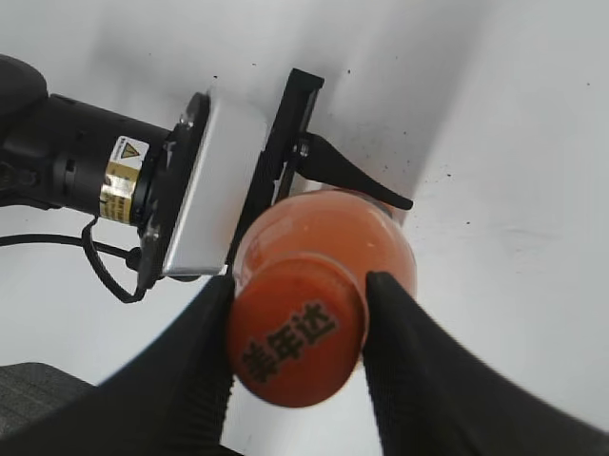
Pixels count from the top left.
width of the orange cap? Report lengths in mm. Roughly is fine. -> 27 millimetres
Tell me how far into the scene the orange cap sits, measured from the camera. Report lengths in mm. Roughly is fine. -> 92 millimetres
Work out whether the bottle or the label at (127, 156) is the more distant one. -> the label
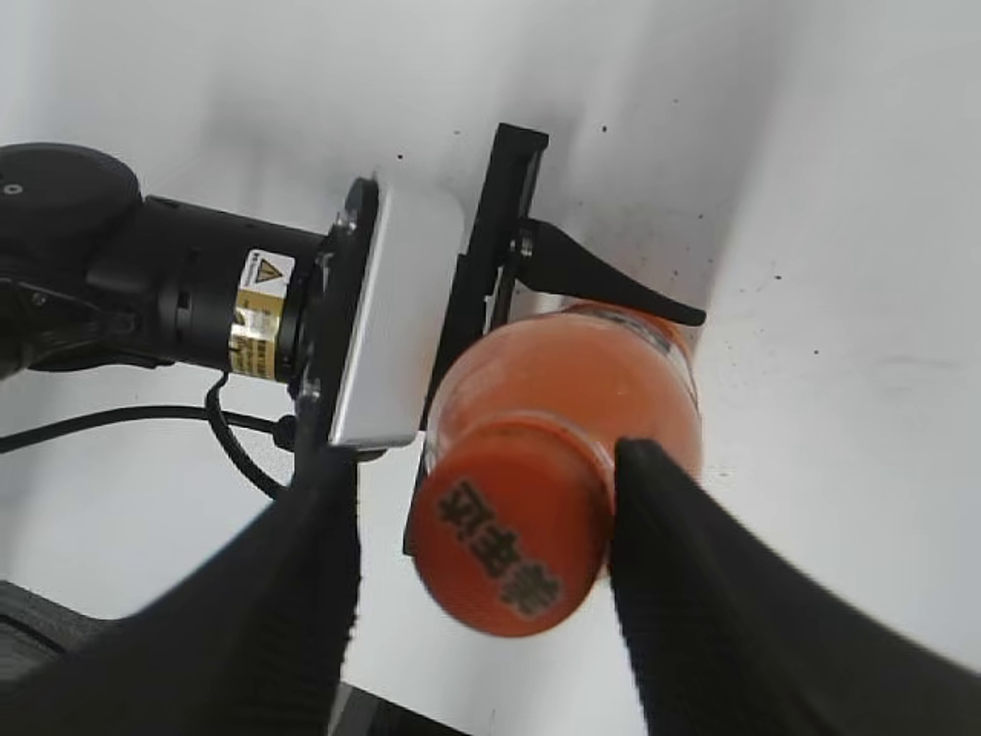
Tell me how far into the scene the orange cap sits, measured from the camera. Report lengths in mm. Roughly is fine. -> 106 millimetres
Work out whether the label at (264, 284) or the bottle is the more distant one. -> the label
